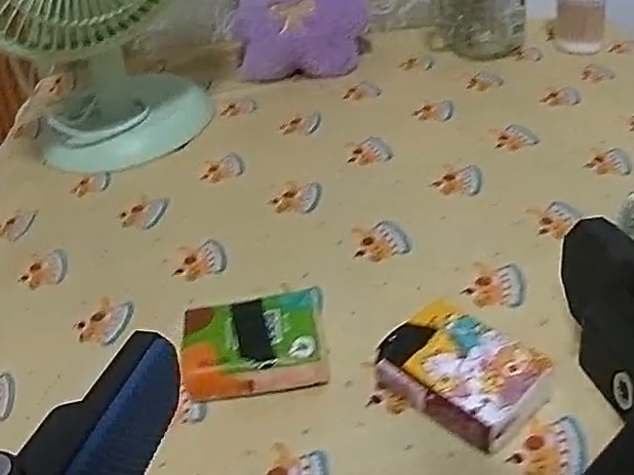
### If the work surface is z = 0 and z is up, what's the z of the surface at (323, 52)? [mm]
28 mm

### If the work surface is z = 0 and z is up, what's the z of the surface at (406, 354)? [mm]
24 mm

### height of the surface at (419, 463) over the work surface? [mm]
0 mm

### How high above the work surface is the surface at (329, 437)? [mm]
0 mm

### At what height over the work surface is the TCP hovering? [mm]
155 mm

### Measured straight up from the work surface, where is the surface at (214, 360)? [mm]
26 mm

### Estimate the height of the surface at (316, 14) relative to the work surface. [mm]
67 mm

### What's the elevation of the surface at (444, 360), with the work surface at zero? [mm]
24 mm

